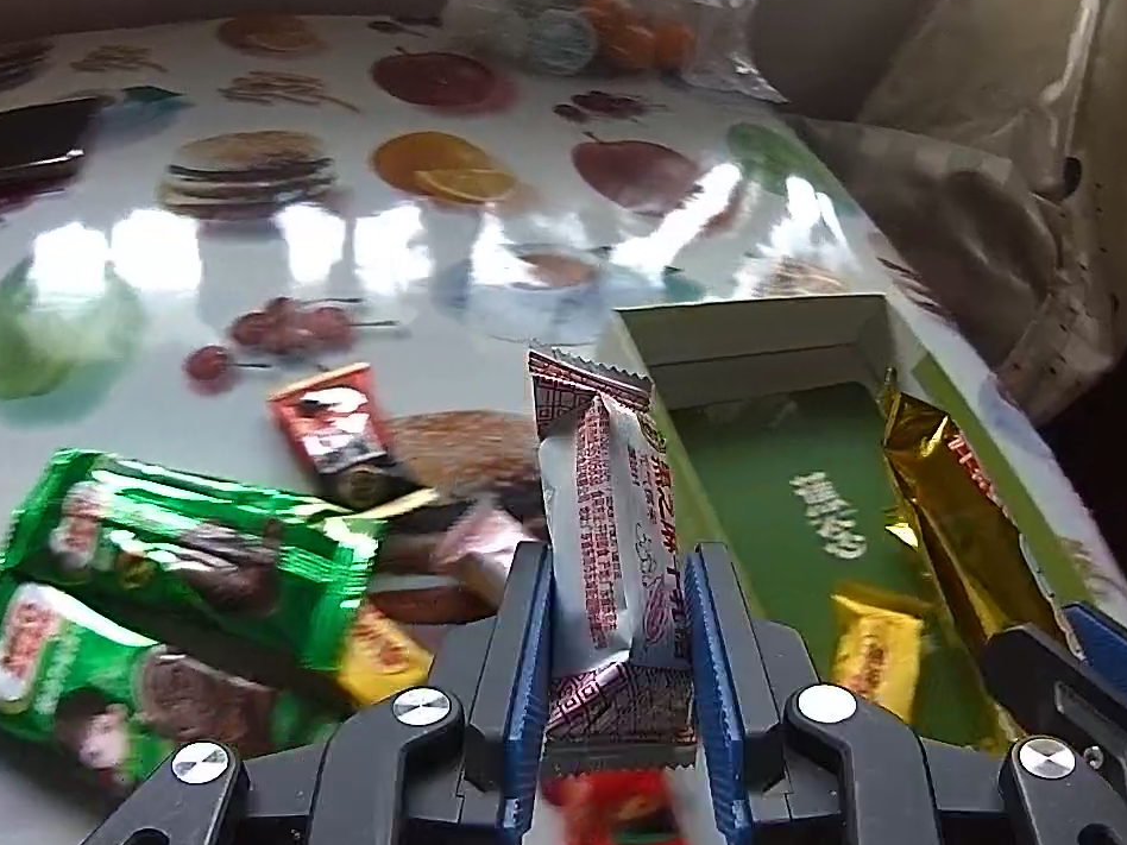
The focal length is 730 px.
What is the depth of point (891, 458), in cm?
16.6
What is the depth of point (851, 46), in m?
0.691
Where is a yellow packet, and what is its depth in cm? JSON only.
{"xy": [383, 663], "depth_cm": 18.1}
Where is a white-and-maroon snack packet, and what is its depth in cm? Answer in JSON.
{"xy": [621, 636], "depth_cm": 10.2}
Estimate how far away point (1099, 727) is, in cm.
11.0
